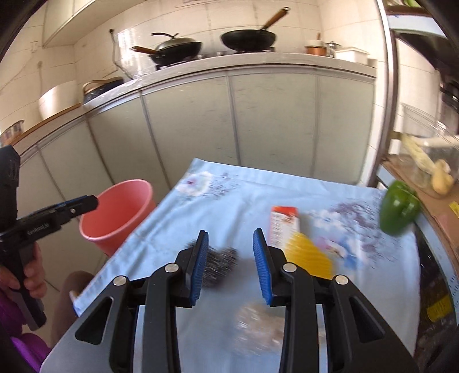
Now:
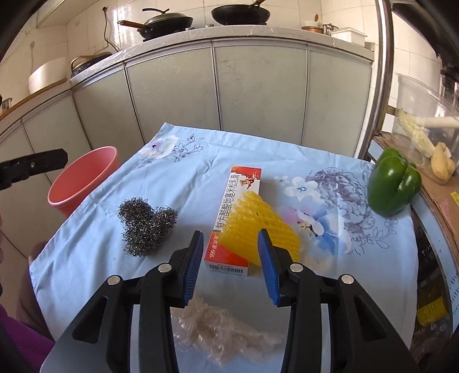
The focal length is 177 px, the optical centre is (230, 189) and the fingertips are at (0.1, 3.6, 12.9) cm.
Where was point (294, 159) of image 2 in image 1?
[319, 194]
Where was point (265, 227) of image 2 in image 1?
[306, 256]
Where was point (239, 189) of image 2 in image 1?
[282, 227]
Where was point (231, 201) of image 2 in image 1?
[279, 238]
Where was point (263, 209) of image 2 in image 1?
[304, 243]
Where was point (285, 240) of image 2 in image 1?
[322, 265]
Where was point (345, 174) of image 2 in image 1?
[360, 203]
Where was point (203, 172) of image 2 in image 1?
[245, 210]
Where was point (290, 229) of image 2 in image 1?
[325, 257]
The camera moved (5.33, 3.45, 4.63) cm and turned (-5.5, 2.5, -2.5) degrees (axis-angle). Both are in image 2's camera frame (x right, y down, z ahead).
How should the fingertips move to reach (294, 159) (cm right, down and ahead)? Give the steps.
Match in image 1: (319, 194)
Lens distortion: too large to triangulate
Depth ~ 26.7 cm
Right of the camera ~ 10.3 cm
Down from the camera ~ -4.7 cm
Offset = (right, down, depth) - fingertips = (10.3, -4.7, 26.7) - (0.1, 3.6, 12.9) = (10.2, -8.3, 13.8) cm
Between the fingers? no
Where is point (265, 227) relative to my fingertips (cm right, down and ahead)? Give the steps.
Match in image 1: (306, 256)
Lens distortion: too large to triangulate
Depth ~ 14.9 cm
Right of the camera ~ 3.1 cm
Down from the camera ~ 3.3 cm
Offset = (right, down, depth) - fingertips = (3.1, 3.3, 14.9) - (0.1, 3.6, 12.9) = (3.0, -0.3, 2.0) cm
Between the fingers? no
